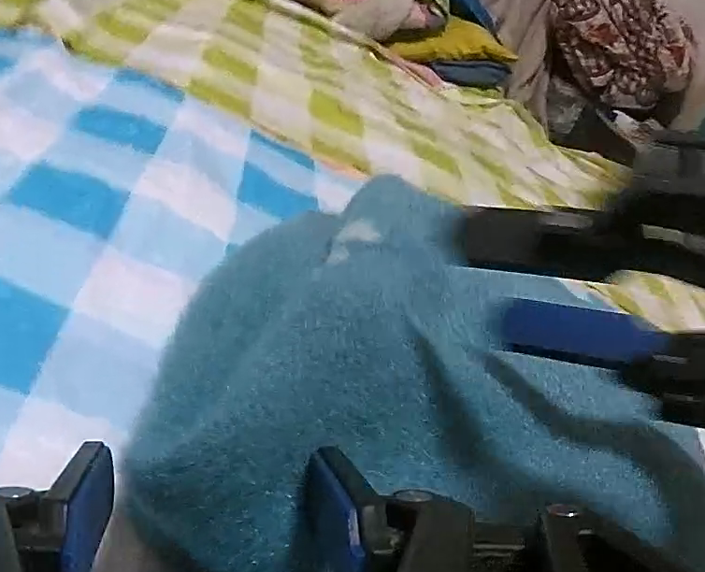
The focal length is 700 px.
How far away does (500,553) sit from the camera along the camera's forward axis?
9.4 centimetres

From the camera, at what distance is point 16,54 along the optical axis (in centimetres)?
41.5

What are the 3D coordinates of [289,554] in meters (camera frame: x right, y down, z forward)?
(-0.011, 0.055, 0.136)

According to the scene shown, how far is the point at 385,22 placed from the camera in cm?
160.0

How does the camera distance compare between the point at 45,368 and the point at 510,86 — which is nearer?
the point at 45,368

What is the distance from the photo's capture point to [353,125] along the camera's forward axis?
2.123 ft

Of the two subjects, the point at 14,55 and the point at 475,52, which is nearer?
the point at 14,55

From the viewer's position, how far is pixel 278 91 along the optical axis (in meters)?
0.63

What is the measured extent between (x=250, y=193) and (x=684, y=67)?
1846mm

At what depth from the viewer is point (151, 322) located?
0.859 ft

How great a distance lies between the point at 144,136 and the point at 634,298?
52.8 centimetres

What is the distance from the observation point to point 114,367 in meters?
0.23

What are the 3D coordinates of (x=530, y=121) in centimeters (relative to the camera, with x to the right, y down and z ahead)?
(32.8, -29.1, 120.8)

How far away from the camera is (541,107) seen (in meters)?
2.03

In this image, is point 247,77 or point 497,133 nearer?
point 247,77

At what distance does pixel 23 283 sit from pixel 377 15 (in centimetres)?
150.0

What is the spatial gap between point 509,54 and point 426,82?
0.73 metres
